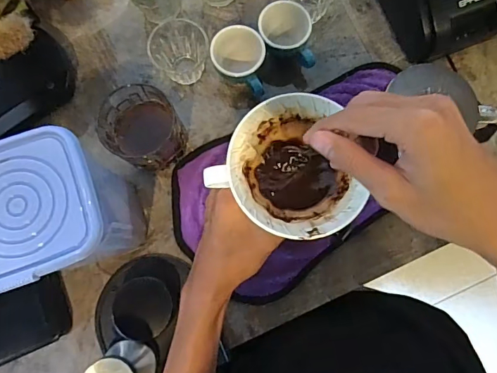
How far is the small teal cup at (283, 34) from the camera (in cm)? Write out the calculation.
Endpoints: (269, 4), (313, 66)
Actual size: about 9.6 cm
Apparent size = sqrt((313 - 269)^2 + (66 - 4)^2) = 76 px
Focal length: about 420 px
Distance from the camera = focal length * actual size / apparent size = 420 * 9.6 / 76 = 53.1 cm
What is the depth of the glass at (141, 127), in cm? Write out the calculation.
Endpoints: (96, 128), (185, 128)
Actual size: about 10.3 cm
Apparent size = 185 - 96 = 89 px
Distance from the camera = focal length * actual size / apparent size = 420 * 10.3 / 89 = 48.6 cm
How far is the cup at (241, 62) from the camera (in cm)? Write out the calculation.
Endpoints: (253, 29), (254, 96)
Actual size: about 8.1 cm
Apparent size = sqrt((254 - 253)^2 + (96 - 29)^2) = 67 px
Distance from the camera = focal length * actual size / apparent size = 420 * 8.1 / 67 = 50.8 cm
